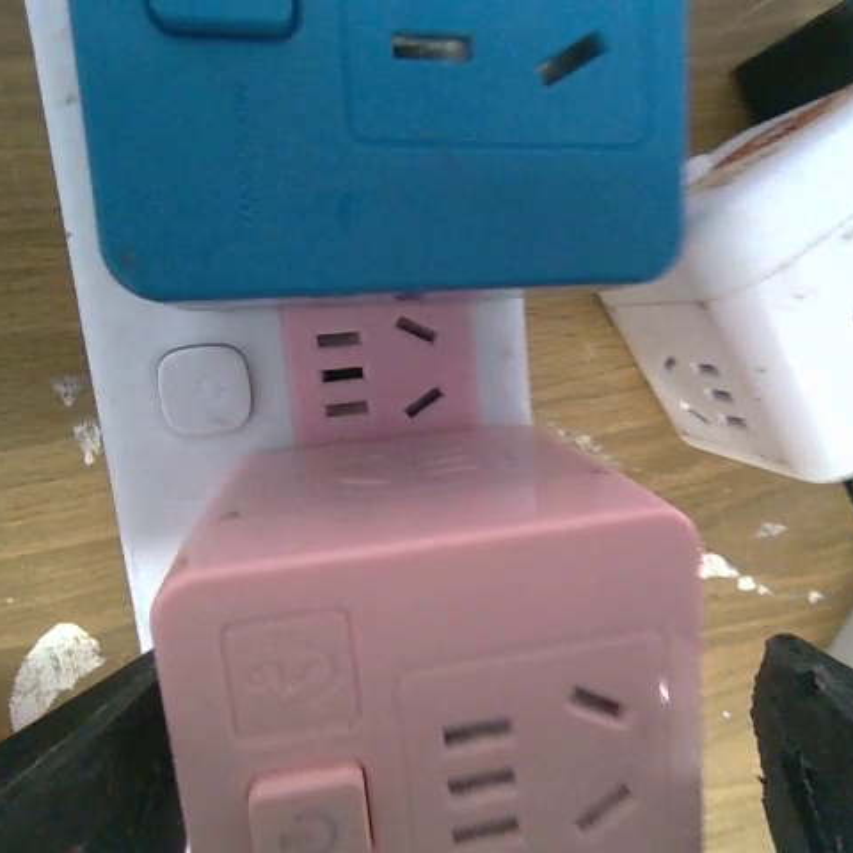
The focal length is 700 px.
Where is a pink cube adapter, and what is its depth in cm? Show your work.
Location: (423, 605)
Edges: (153, 638), (699, 638)
Apparent span = 699 - 153 = 546 px
True span ≈ 5.9 cm
Depth = focal length × true span / apparent span = 700 × 5.9 / 546 = 7.6 cm
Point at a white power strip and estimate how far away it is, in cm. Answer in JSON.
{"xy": [178, 475], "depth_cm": 12.2}
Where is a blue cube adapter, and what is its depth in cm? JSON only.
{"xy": [263, 160], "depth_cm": 6.4}
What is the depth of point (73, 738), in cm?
6.8
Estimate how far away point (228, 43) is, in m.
0.061
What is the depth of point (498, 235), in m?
0.070
